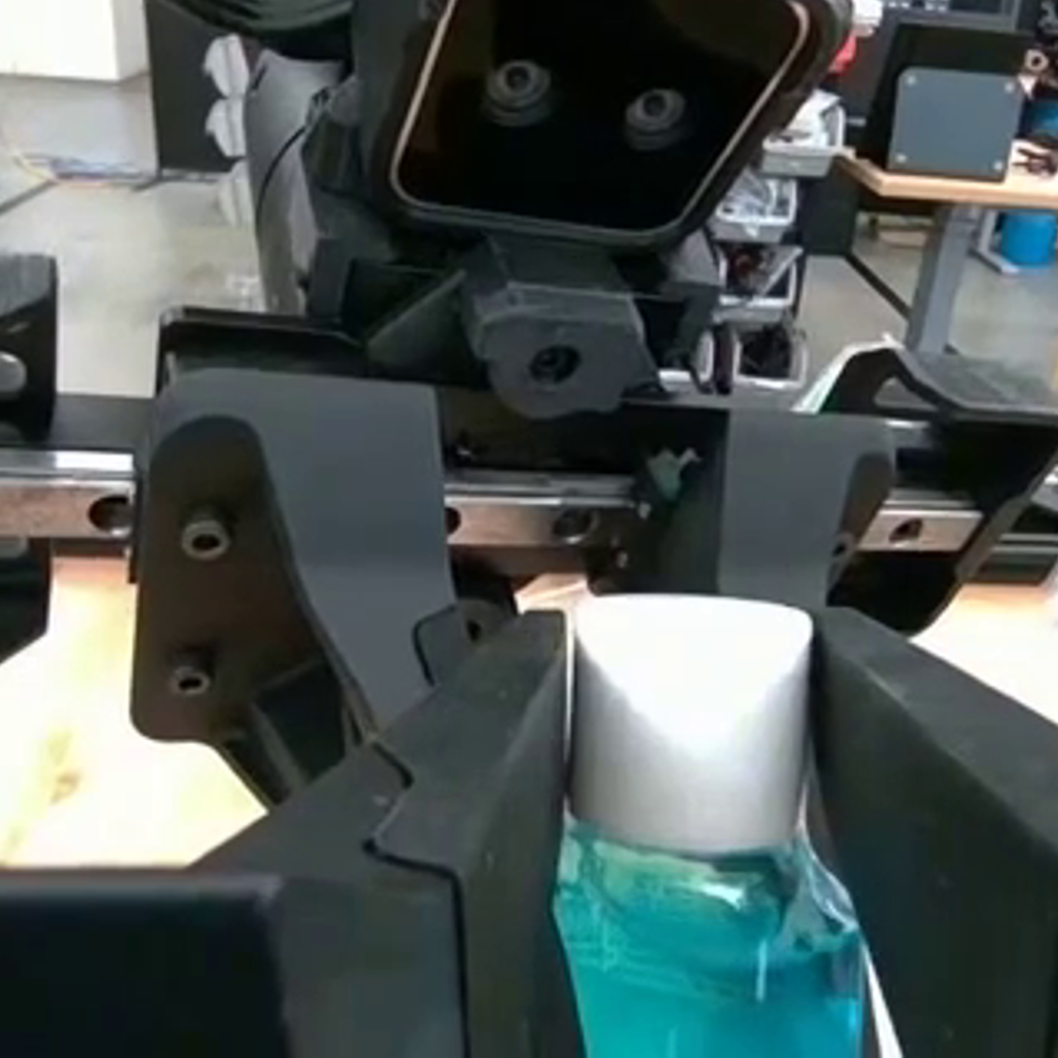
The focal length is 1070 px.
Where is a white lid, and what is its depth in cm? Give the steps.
Position in the image: (691, 664)
Endpoints: (685, 850), (694, 598)
Size in the image = √((694 − 685)² + (850 − 598)²) = 252 px
Actual size ≈ 2.2 cm
Depth = focal length × actual size / size in the image = 1070 × 2.2 / 252 = 9.3 cm
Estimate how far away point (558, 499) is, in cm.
15.0
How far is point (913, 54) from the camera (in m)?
1.958
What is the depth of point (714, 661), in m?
0.097
